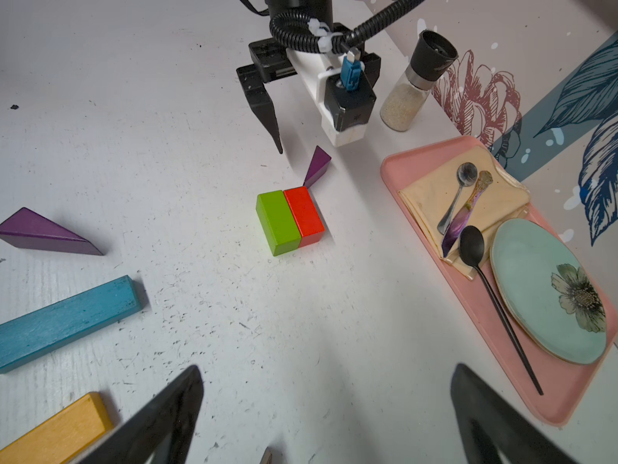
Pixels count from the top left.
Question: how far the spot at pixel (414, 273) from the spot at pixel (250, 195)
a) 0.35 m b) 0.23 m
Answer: b

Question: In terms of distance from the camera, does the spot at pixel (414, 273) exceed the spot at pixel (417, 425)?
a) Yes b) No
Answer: a

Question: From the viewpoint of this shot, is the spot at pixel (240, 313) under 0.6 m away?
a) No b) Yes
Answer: b

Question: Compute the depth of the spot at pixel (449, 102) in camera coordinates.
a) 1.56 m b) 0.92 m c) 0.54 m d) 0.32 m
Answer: c

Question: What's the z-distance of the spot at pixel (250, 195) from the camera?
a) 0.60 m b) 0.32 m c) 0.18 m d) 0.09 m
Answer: b

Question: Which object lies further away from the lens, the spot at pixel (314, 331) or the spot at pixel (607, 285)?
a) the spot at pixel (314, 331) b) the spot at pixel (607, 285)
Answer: b

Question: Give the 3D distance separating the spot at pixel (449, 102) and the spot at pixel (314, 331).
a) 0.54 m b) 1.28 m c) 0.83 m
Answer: a

